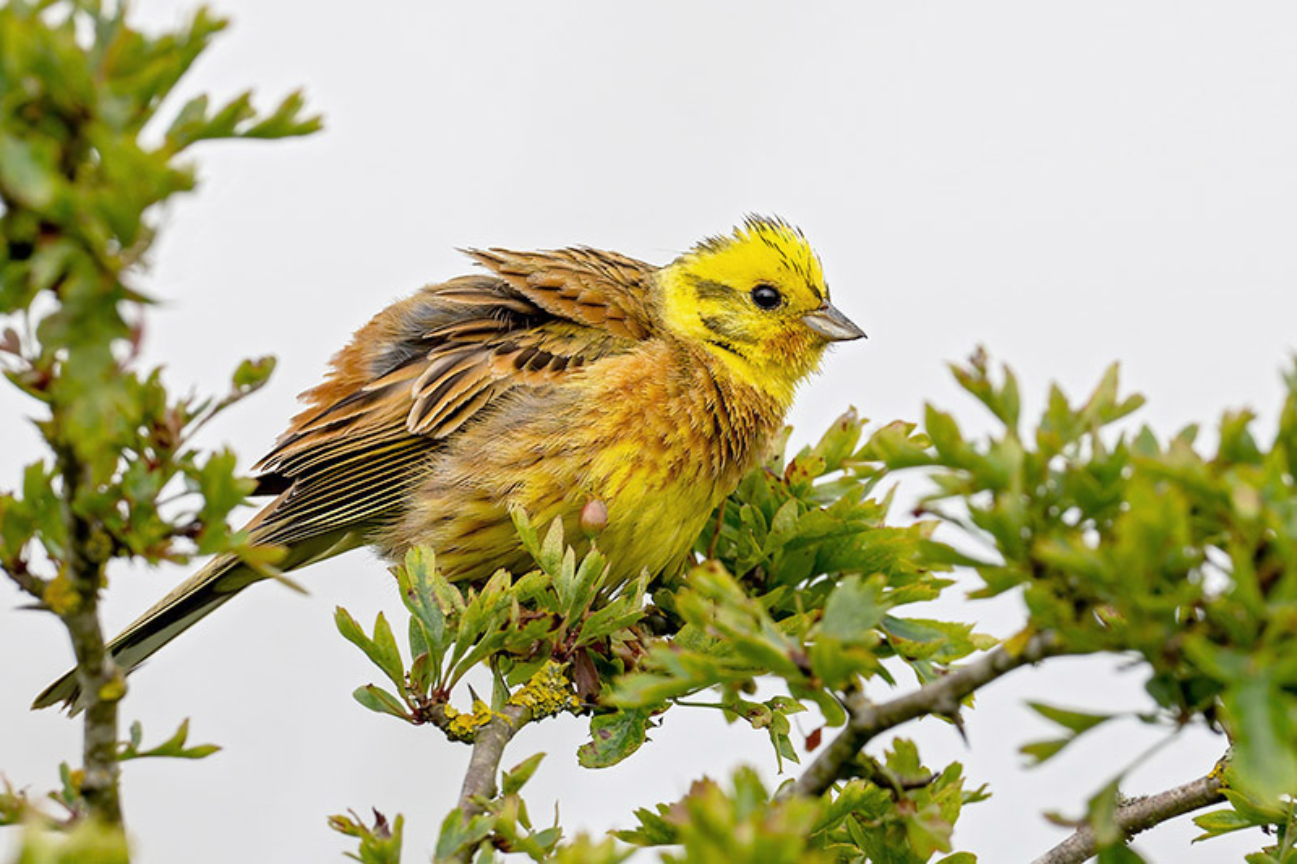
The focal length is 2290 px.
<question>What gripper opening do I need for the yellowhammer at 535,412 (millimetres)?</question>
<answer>56 millimetres</answer>
